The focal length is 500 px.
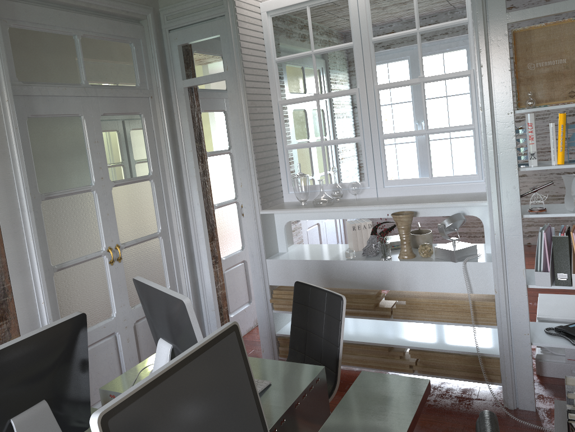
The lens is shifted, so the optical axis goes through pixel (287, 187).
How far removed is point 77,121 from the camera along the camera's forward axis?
3.01 metres

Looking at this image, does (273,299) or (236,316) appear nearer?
(273,299)

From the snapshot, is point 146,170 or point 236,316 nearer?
point 146,170

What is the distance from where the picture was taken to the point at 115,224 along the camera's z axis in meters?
3.20

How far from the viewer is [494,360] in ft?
9.41

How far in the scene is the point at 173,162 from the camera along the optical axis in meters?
3.62

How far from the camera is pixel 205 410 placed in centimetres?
118

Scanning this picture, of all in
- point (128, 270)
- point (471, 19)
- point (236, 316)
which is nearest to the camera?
point (471, 19)

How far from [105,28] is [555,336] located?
3.31m

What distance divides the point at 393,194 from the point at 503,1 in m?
1.33

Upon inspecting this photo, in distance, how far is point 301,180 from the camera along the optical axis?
342cm

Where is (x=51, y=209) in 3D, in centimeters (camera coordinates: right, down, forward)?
(-134, 12, 282)

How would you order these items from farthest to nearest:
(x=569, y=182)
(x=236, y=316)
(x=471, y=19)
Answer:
1. (x=236, y=316)
2. (x=471, y=19)
3. (x=569, y=182)

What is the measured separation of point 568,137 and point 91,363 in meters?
5.52

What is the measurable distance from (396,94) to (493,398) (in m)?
1.96

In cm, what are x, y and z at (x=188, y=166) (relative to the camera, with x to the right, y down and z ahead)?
(-74, -16, 370)

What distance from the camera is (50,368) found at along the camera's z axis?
149cm

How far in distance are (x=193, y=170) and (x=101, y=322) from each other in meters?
1.22

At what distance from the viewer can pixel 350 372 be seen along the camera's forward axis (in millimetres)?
3502

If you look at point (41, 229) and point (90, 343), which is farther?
point (90, 343)

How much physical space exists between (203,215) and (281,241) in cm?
62

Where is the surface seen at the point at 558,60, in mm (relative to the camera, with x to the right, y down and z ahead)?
(1425, -671, 2615)

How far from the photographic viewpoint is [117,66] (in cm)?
331
